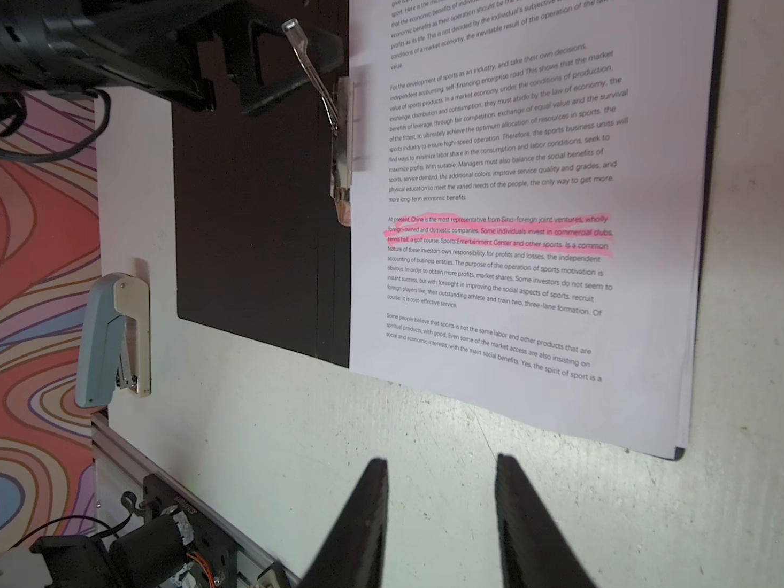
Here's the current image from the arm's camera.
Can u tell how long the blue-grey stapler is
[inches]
The overall length of the blue-grey stapler works out to 5.4 inches.
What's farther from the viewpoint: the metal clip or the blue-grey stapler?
In terms of distance to the camera, between the metal clip and the blue-grey stapler the larger belongs to the blue-grey stapler.
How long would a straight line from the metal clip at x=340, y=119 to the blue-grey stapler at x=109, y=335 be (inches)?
The segment joining the metal clip and the blue-grey stapler has a length of 15.7 inches.
